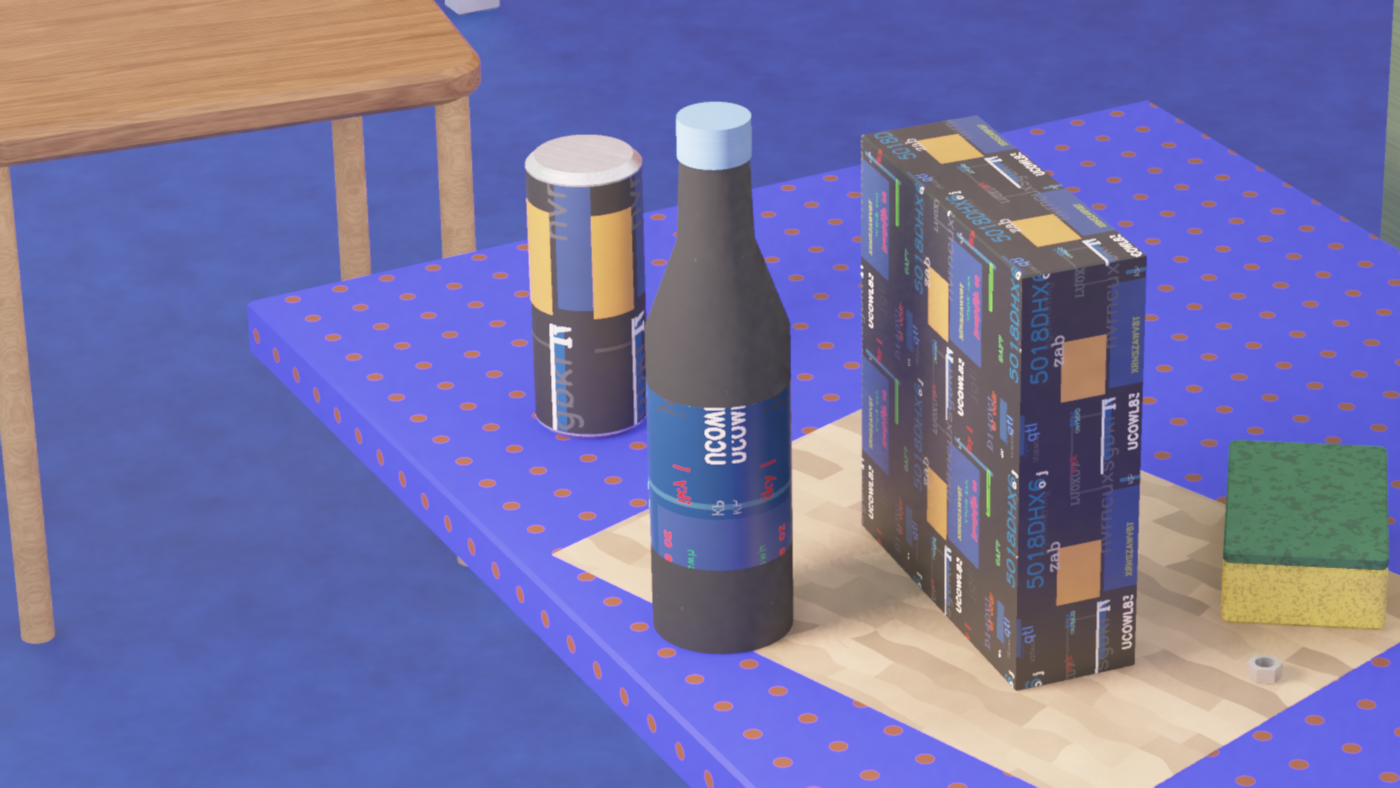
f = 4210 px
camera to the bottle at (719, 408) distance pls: I'd estimate 1.71 m.
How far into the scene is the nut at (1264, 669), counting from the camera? Somewhere near 1.73 m.
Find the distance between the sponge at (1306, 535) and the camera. The camera is 1.78 m from the sponge at (1306, 535).
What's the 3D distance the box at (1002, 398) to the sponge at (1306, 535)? 0.17 m
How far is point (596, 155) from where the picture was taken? Depth: 1.91 m.
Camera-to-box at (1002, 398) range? 1.69 m or so.
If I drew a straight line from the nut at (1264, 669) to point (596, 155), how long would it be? approx 0.40 m
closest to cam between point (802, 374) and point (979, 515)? Pretty sure it's point (979, 515).
